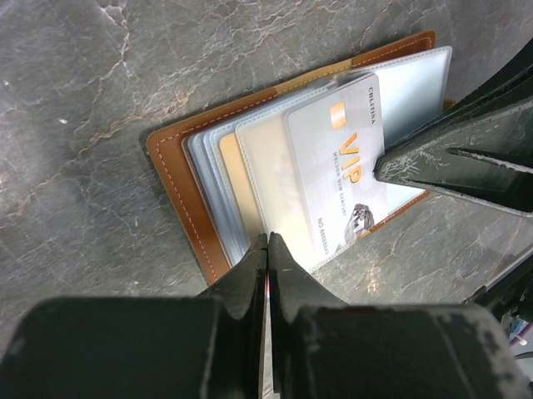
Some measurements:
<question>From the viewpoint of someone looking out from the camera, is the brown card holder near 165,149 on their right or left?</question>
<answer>left</answer>
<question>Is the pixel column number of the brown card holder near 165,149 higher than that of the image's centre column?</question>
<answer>no</answer>
